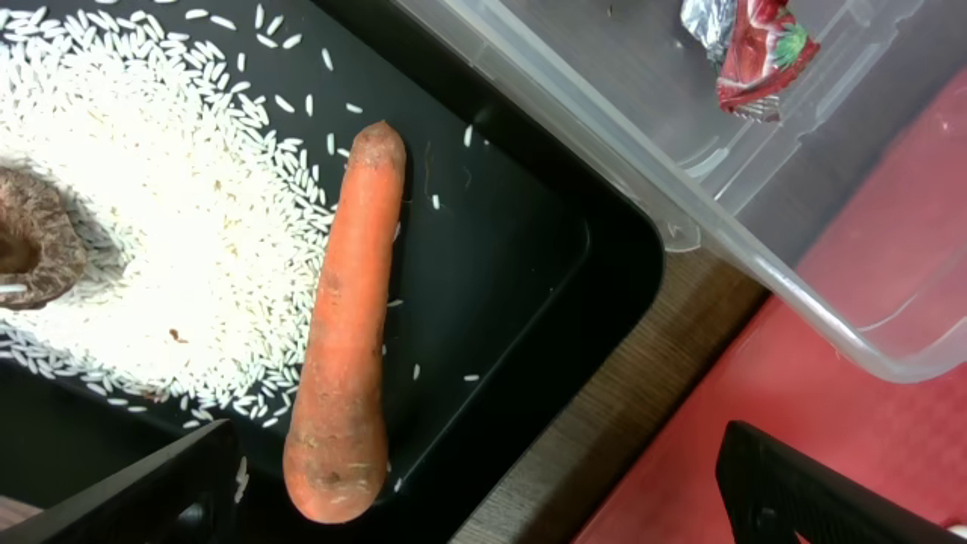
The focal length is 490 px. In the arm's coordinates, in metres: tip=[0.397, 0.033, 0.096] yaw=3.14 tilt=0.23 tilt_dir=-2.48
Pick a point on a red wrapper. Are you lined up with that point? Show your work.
Red wrapper: at (774, 47)
Going straight down, the gripper lands at: (435, 277)
Error right in the picture ≈ 0.109 m
Error up in the picture ≈ 0.083 m
Picture right, in the arm's axes = (cos(yaw), sin(yaw)) = (cos(3.14), sin(3.14)) = (-1.000, 0.002)
Picture up, in the arm's axes = (-sin(yaw), cos(yaw)) = (-0.002, -1.000)
Move = error right × picture right + error up × picture up = 0.109 × (-1.000, 0.002) + 0.083 × (-0.002, -1.000) = (-0.109, -0.083) m
Goal = tip + move = (0.397, 0.033) + (-0.109, -0.083) = (0.288, -0.050) m
Length of the move = √((-0.109)² + (-0.083)²) = 0.137 m
Lined up (within 0.02 m)? 0.137 ≥ 0.02, so no
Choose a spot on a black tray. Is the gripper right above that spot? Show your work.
Black tray: at (529, 263)
Going straight down, the gripper lands at: (435, 277)
Error right in the picture ≈ 0.038 m
Error up in the picture ≈ 0.004 m
Picture right, in the arm's axes = (cos(yaw), sin(yaw)) = (cos(3.14), sin(3.14)) = (-1.000, 0.002)
Picture up, in the arm's axes = (-sin(yaw), cos(yaw)) = (-0.002, -1.000)
Move = error right × picture right + error up × picture up = 0.038 × (-1.000, 0.002) + 0.004 × (-0.002, -1.000) = (-0.038, -0.004) m
Goal = tip + move = (0.397, 0.033) + (-0.038, -0.004) = (0.359, 0.029) m
Length of the move = √((-0.038)² + (-0.004)²) = 0.038 m
Lined up (within 0.02 m)? 0.038 ≥ 0.02, so no
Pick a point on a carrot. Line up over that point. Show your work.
Carrot: at (334, 461)
Going straight down, the gripper lands at: (435, 277)
Error right in the picture ≈ -0.039 m
Error up in the picture ≈ -0.054 m
Picture right, in the arm's axes = (cos(yaw), sin(yaw)) = (cos(3.14), sin(3.14)) = (-1.000, 0.002)
Picture up, in the arm's axes = (-sin(yaw), cos(yaw)) = (-0.002, -1.000)
Move = error right × picture right + error up × picture up = -0.039 × (-1.000, 0.002) + (-0.054) × (-0.002, -1.000) = (0.039, 0.054) m
Goal = tip + move = (0.397, 0.033) + (0.039, 0.054) = (0.436, 0.087) m
Length of the move = √(0.039² + 0.054²) = 0.067 m
Lined up to begin with (within 0.02 m)? 0.067 ≥ 0.02, so no
